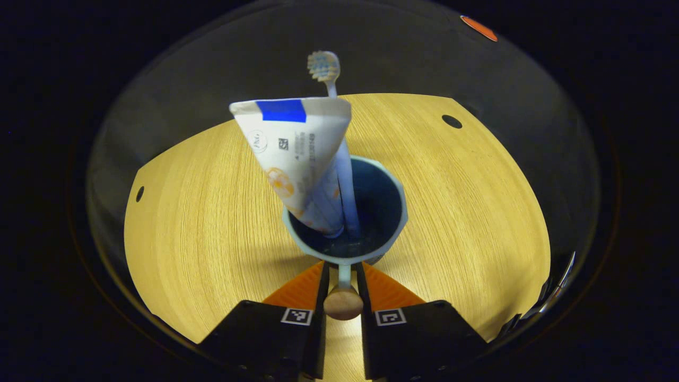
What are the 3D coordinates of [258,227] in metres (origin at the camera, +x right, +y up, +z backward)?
(-0.109, -0.050, -0.207)

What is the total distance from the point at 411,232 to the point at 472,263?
12.9 cm

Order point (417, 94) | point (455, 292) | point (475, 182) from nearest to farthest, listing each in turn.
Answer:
point (455, 292) < point (475, 182) < point (417, 94)

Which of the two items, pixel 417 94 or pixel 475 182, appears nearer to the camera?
pixel 475 182

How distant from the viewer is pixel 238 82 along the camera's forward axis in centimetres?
18.8

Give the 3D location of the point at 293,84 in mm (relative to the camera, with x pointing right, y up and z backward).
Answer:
(-82, 221, -231)

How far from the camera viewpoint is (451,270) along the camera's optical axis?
0.18m

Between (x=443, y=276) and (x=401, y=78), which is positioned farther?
(x=401, y=78)

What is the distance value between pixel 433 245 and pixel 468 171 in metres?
0.18

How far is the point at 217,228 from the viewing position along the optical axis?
0.665ft

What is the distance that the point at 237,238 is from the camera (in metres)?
0.20

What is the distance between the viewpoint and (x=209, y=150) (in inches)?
10.23

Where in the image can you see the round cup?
(382,205)

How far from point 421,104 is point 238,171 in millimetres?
415

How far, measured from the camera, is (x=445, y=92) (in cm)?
28.4

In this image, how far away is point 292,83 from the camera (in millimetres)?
229

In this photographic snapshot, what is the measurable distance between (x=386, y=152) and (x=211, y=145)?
0.34 metres

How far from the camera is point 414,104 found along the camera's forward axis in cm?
30.6
